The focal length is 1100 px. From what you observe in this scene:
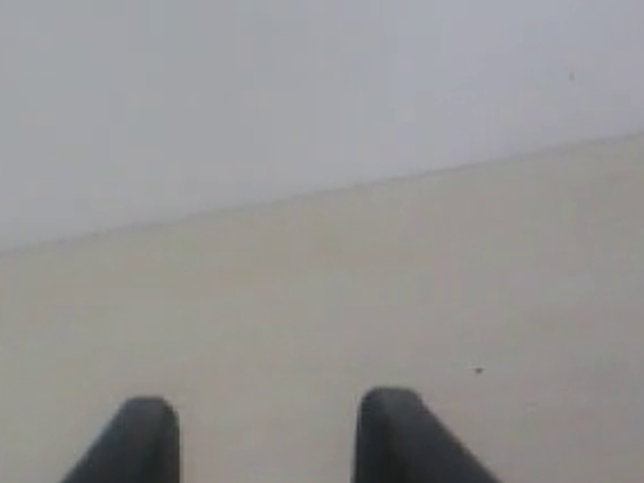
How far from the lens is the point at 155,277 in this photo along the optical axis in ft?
2.195

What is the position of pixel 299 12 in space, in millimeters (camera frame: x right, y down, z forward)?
(-14, -139, 668)

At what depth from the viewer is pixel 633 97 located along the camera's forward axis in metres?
0.693

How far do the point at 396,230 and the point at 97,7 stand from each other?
22.7 centimetres

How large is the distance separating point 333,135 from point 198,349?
0.623 ft

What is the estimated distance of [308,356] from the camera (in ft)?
1.816

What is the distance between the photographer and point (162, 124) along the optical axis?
0.704 metres

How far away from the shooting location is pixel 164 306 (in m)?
0.635

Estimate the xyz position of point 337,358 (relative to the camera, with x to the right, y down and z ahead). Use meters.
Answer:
(0.008, 0.058, 0.546)

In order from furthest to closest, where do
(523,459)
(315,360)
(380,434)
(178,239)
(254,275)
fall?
(178,239)
(254,275)
(315,360)
(523,459)
(380,434)

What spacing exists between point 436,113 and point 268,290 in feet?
0.549

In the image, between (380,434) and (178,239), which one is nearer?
(380,434)

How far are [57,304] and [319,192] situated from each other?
0.184m

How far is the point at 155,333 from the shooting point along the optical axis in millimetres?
607

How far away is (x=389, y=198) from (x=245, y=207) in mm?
98

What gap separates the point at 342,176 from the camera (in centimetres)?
72.0

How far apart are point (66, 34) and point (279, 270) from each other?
0.656 feet

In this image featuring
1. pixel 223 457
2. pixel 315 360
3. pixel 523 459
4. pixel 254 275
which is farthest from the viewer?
pixel 254 275

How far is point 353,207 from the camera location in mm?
697

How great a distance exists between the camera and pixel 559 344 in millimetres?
519

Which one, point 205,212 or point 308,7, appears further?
point 205,212

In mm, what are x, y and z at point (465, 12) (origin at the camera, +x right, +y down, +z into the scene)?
(86, -138, 668)

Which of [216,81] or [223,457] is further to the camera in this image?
[216,81]
